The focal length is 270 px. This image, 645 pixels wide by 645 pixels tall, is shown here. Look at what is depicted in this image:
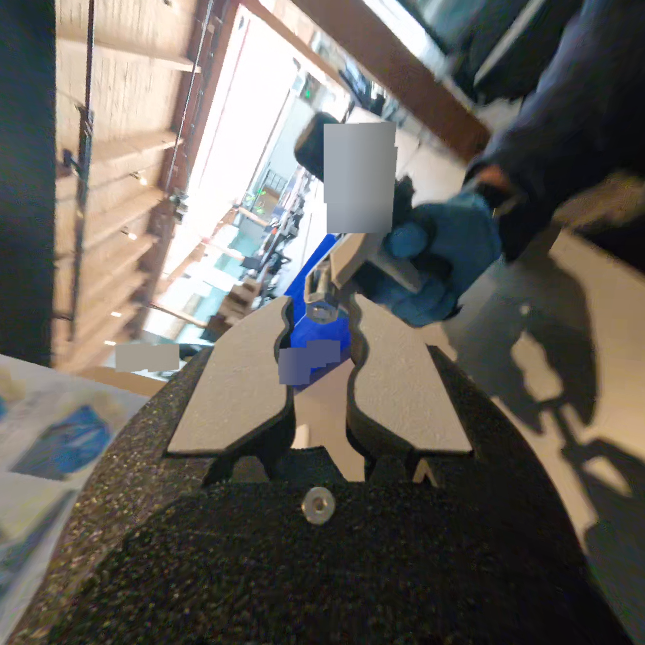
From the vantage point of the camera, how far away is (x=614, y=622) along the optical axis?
40 mm

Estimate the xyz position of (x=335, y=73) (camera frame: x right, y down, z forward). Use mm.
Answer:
(215, -4257, 4625)

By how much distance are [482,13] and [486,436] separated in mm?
1707

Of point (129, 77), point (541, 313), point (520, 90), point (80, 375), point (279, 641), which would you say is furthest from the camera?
point (129, 77)

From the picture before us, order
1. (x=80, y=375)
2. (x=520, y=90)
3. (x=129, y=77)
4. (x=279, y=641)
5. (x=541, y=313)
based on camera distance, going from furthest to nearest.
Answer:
(x=129, y=77) → (x=520, y=90) → (x=80, y=375) → (x=541, y=313) → (x=279, y=641)

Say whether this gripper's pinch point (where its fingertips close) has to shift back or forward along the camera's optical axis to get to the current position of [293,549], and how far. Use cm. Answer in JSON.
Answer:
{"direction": "back", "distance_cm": 9.9}

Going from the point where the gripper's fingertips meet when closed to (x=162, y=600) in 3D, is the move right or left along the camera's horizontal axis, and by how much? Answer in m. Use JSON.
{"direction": "left", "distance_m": 0.022}

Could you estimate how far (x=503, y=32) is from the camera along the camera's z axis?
1081 millimetres

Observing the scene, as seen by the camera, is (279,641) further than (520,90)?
No

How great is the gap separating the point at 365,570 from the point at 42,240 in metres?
3.228

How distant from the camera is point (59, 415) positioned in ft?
1.304

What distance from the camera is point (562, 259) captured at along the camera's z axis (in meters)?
0.216

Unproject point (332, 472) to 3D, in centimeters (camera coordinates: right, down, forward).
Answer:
(0.5, 7.7, 13.8)

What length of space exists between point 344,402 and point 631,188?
358 mm

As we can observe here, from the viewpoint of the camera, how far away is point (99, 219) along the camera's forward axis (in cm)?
447.5

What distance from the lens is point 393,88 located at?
1.375 metres

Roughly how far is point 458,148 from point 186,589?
1.941 m

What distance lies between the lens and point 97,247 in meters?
4.737

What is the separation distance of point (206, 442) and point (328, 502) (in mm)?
32

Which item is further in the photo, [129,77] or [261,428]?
[129,77]

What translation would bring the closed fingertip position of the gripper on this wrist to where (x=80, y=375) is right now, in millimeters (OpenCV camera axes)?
(-394, 98, 298)

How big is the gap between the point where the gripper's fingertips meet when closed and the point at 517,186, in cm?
21.1

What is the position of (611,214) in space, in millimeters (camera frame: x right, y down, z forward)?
(218, -82, 204)

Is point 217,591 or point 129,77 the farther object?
point 129,77

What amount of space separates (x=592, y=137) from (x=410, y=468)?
0.307 meters

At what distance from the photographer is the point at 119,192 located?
4698mm

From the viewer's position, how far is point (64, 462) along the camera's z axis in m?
0.368
